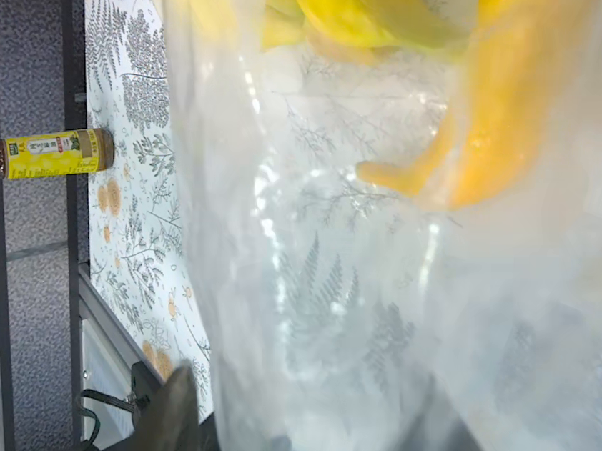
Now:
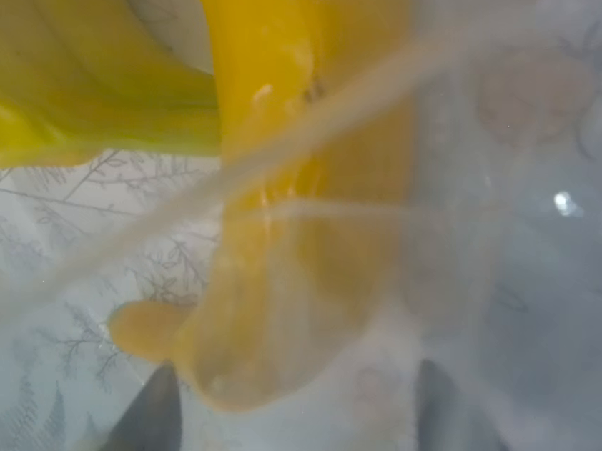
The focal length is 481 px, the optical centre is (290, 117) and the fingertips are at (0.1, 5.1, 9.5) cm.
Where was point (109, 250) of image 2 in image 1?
[376, 124]
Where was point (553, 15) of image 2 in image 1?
out of view
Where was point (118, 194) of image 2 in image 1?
[390, 83]
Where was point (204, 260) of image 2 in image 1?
[438, 122]
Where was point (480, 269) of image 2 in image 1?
out of view
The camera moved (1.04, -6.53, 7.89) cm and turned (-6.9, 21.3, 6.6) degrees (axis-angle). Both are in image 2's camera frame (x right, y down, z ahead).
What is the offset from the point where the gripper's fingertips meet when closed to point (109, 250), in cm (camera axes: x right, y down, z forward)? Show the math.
In image 1: (376, 124)
Lens distortion: small
With the camera's turn undone = (376, 124) rotated by (6.9, -21.3, -6.6) degrees = (192, 66)
Shift in y = 66 − 250 = -184 px
Pixels from centre = 66 − 117 = -51 px
Depth = (focal length × move down − pixels from centre × move ahead) / shift = (481 × (-6.53) − (-51) × 7.89) / (-184) = (-3140.93 − (-402.39)) / (-184) = -2738.54 / (-184) = 14.9 cm
Right of the camera ≈ -5.6 cm
Down from the camera ≈ 3.9 cm
From the fingertips = (right, down, depth) − fingertips = (-5.6, 3.9, 14.9) − (0.1, 5.1, 9.5) = (-5.7, -1.2, 5.4) cm
Between the fingers? no
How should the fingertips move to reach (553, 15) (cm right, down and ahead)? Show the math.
In image 1: out of view, so can't triangulate
Depth by eye ≈ 8.2 cm
Right of the camera = (x − centre x) × depth / focal length = (553 − 290) × 8.2 / 481 = 4.5 cm
Down from the camera = (y − centre y) × depth / focal length = (15 − 117) × 8.2 / 481 = -1.7 cm
From the fingertips = (right, down, depth) − fingertips = (4.5, -1.7, 8.2) − (0.1, 5.1, 9.5) = (4.4, -6.8, -1.3) cm
Between the fingers? no
